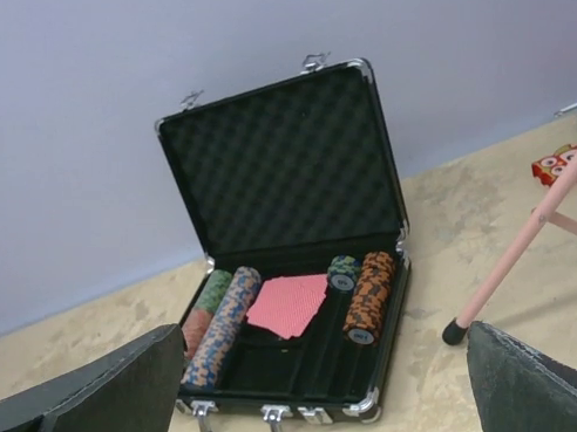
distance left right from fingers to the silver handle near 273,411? 4.9 centimeters left
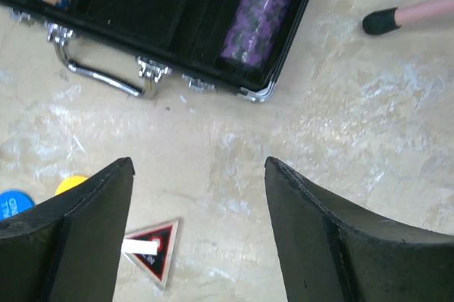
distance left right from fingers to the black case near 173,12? 2.3 centimeters left
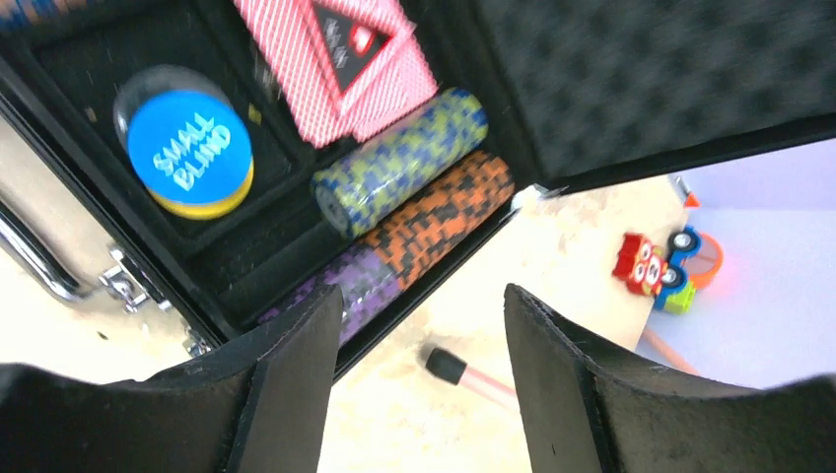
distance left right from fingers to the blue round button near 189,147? 10.5 centimeters left
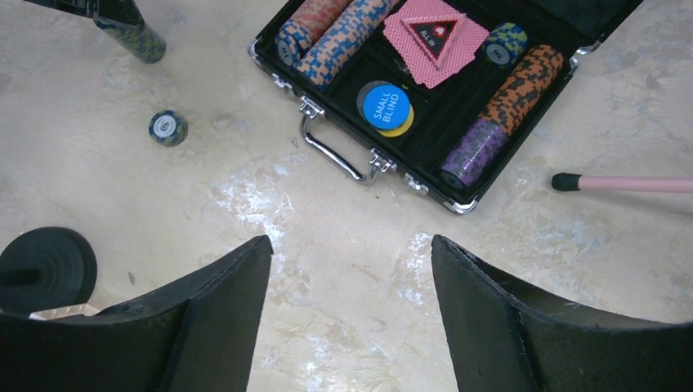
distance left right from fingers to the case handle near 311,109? 4.1 centimeters left
